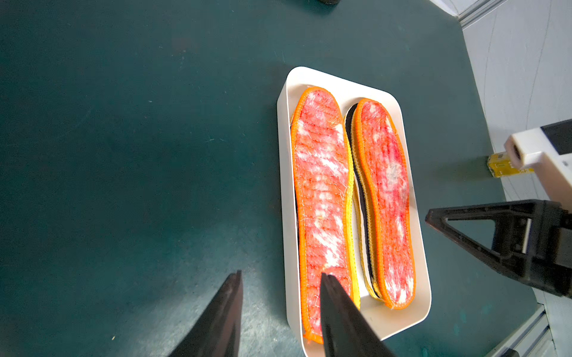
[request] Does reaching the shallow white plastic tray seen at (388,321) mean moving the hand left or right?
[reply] Right
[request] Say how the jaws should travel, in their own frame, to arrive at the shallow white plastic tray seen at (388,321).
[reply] 4.6 inches to the right, 6.0 inches down, 2.7 inches forward
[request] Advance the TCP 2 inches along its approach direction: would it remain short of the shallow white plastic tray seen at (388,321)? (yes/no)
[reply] Yes
